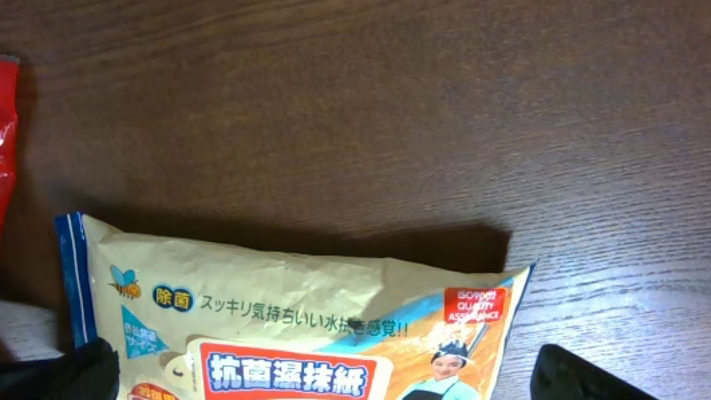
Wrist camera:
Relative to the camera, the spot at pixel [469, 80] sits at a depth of 0.208 m.
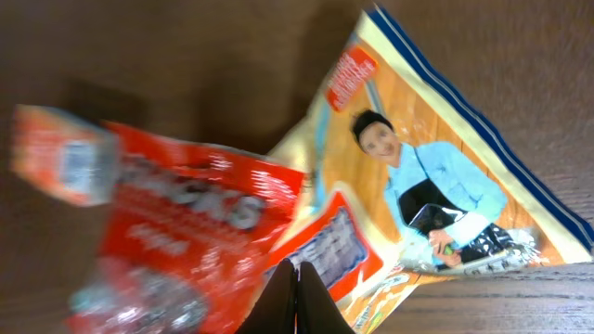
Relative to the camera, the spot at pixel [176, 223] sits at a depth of 0.157 m.
